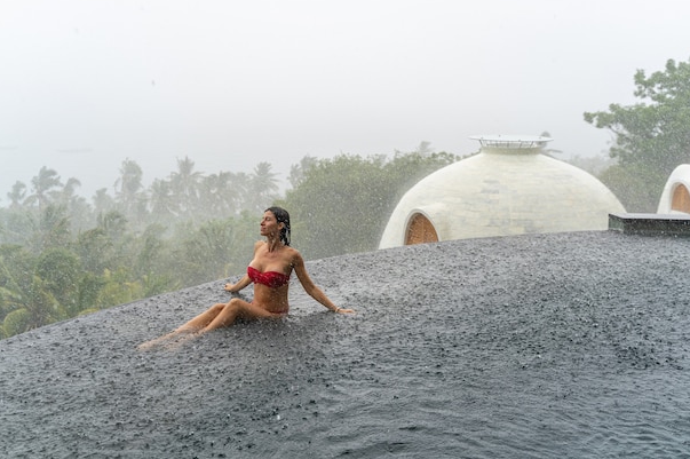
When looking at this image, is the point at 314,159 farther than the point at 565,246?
Yes

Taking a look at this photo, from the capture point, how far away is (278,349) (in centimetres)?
447

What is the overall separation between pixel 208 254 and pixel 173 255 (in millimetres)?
1826

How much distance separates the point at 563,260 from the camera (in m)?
7.11

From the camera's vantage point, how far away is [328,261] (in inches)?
288

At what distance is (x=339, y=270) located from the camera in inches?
269

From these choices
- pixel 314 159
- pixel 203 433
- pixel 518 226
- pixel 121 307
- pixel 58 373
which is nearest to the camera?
pixel 203 433

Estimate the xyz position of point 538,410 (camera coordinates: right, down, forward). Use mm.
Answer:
(1028, 961, 3548)

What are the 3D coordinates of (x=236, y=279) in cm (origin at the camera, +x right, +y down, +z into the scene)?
(-106, 49, 653)

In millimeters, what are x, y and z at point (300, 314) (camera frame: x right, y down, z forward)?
(-353, 669, 5276)

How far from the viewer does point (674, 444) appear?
3216 mm

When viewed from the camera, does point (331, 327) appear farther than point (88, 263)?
No

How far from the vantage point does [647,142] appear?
26.7m

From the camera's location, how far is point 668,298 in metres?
5.64

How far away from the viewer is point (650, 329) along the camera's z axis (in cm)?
485

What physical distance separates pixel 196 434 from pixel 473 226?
1060cm

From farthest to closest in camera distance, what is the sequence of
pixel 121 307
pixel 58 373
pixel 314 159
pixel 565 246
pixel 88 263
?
pixel 314 159, pixel 88 263, pixel 565 246, pixel 121 307, pixel 58 373

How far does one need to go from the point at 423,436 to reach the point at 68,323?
3.38 m

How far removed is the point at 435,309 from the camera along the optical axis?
5359mm

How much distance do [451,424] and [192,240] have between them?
24.5 metres

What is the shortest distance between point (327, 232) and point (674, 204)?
14.9 meters

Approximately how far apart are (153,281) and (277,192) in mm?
36016
